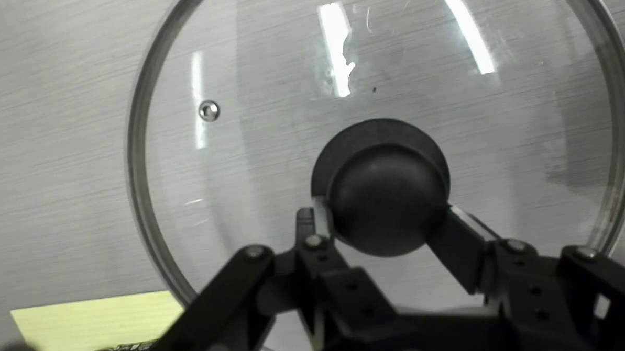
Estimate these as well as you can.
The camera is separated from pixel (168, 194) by 37.2 cm.
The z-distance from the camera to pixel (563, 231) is 32.9 cm.
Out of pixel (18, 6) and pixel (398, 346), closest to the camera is pixel (398, 346).
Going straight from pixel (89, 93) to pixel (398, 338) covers 37.4 cm.
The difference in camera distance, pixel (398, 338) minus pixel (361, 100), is -24.1 cm.
